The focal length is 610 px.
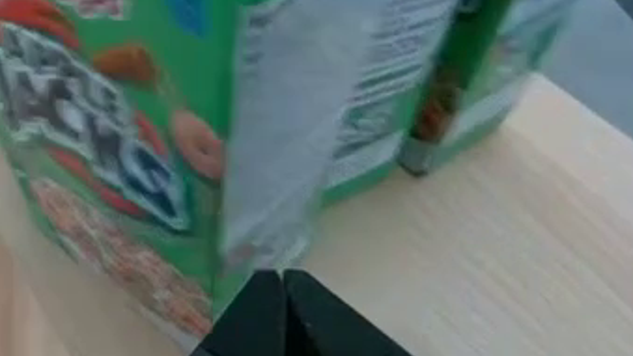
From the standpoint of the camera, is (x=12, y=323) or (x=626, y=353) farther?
(x=12, y=323)

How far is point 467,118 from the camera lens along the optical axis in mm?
192

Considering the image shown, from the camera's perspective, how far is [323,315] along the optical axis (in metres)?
0.09

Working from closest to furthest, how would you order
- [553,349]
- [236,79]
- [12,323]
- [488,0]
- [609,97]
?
1. [236,79]
2. [488,0]
3. [553,349]
4. [12,323]
5. [609,97]

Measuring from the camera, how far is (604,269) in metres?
0.20

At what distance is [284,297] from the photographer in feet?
0.31

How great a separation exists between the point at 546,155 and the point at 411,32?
10.3 cm

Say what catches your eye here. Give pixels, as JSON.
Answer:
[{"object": "green box", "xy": [159, 101]}]

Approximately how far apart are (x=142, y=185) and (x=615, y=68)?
6.064ft

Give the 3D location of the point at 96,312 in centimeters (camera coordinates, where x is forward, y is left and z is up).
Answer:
(16.6, 6.3, -3.9)

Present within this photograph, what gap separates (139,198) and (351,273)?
0.271 ft

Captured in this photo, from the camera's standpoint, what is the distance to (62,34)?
0.323 ft

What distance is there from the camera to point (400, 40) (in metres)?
0.14

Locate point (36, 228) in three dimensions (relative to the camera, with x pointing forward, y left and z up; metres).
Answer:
(0.177, 0.086, -0.015)

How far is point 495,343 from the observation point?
0.18m

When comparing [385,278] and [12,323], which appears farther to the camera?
[12,323]

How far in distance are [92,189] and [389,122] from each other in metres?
0.08

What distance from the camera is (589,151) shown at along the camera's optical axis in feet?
0.74
